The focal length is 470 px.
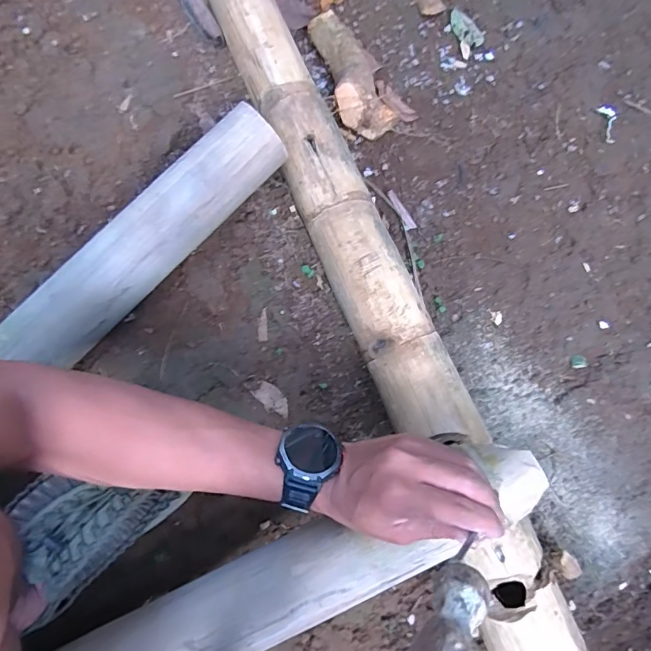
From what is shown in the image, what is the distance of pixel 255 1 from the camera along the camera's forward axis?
54.9cm

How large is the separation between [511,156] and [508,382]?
12.79 inches

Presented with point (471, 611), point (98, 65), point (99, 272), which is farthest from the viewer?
point (98, 65)

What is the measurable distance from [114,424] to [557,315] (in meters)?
0.559

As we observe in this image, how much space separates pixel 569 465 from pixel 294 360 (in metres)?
0.375

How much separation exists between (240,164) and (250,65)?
162mm

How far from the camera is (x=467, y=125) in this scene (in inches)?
26.91

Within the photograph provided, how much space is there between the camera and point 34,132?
0.551 meters

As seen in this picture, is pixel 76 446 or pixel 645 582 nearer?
pixel 76 446

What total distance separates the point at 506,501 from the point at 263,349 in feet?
0.935

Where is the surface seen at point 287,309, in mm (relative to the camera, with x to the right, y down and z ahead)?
(-43, -18, 524)

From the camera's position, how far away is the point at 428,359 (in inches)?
18.00

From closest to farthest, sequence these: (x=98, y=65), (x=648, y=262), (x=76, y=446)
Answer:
(x=76, y=446)
(x=98, y=65)
(x=648, y=262)

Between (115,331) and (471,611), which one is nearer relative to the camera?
(471,611)

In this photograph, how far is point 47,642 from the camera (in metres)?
0.430

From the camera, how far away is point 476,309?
2.072ft

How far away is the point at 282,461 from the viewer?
336mm

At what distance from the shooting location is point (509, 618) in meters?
0.407

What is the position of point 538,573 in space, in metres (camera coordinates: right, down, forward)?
(0.198, 0.231, 0.422)

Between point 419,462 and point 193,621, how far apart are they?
22.7cm

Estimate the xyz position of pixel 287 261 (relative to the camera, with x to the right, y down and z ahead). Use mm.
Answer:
(-42, -72, 532)

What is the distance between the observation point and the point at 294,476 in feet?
1.086

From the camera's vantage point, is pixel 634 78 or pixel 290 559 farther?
pixel 634 78
